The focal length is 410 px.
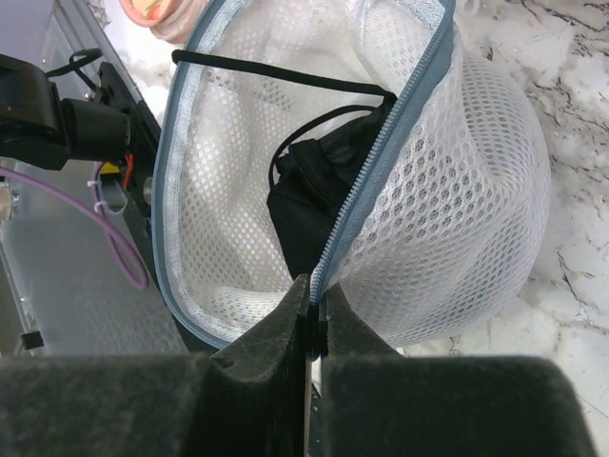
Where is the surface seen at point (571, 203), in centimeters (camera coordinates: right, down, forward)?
(13.0, -1.2, 19.1)

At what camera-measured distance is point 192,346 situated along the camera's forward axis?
0.421 m

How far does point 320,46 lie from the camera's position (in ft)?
0.679

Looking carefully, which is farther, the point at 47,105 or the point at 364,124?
the point at 47,105

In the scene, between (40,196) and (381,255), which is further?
(40,196)

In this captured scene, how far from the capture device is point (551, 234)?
0.649 ft

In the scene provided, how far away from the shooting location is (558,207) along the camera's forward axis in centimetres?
19.5

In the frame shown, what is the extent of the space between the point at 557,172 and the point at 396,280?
0.396 feet

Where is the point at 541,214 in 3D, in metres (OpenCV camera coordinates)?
(0.097, -0.006, 0.161)

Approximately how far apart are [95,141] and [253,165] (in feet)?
0.940

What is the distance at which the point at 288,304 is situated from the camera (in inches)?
4.39

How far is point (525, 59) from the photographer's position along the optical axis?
0.202 m

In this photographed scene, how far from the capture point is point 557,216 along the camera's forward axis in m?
0.196

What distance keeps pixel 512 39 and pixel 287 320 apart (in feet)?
0.641

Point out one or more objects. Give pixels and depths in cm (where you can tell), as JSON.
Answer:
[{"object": "laundry bag", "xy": [462, 190], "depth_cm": 12.8}, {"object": "black garment", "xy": [310, 205], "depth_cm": 22.4}, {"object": "grey-blue zip band", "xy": [377, 157]}]

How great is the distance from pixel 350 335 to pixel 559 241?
6.28 inches

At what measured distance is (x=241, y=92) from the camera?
0.215 m

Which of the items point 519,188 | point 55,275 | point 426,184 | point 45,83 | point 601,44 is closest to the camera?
point 426,184
